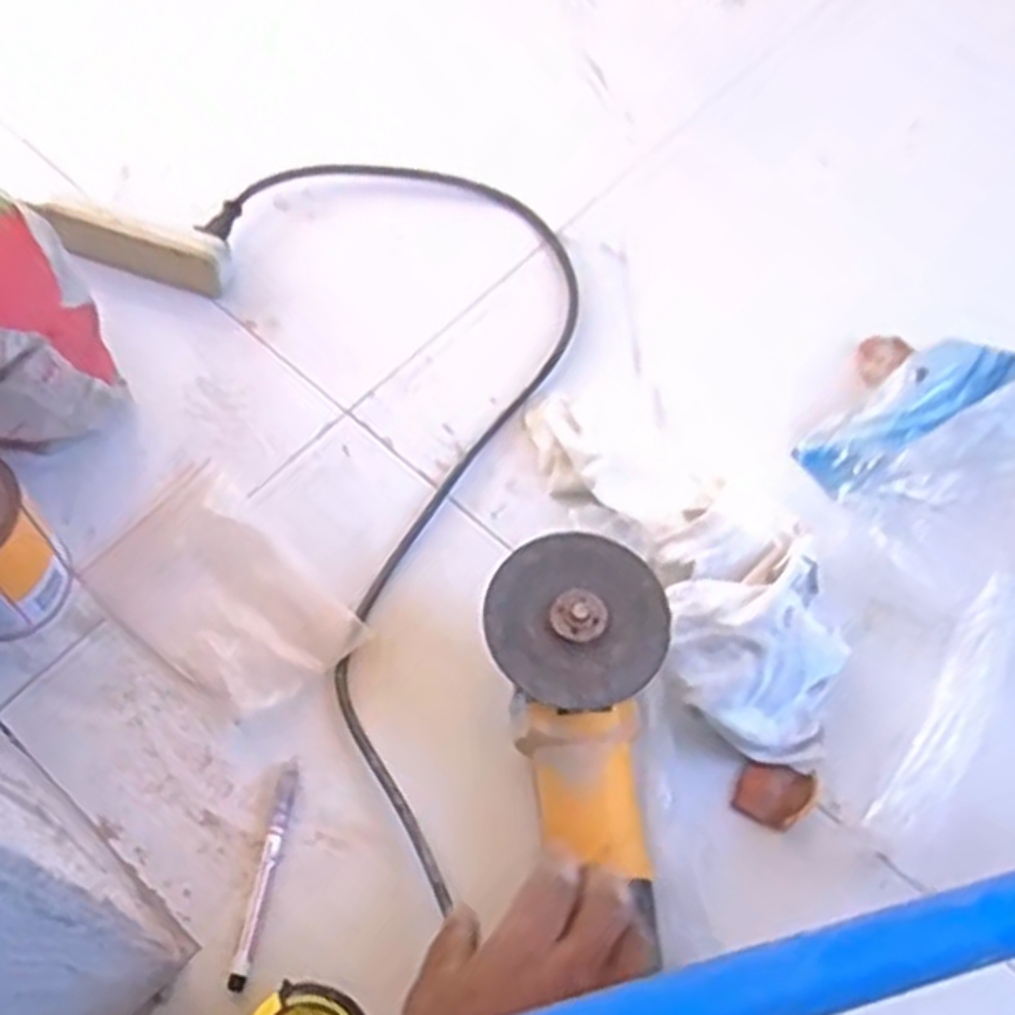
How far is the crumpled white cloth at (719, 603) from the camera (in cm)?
67.2
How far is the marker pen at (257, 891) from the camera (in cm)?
62.4
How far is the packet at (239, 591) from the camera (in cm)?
69.2
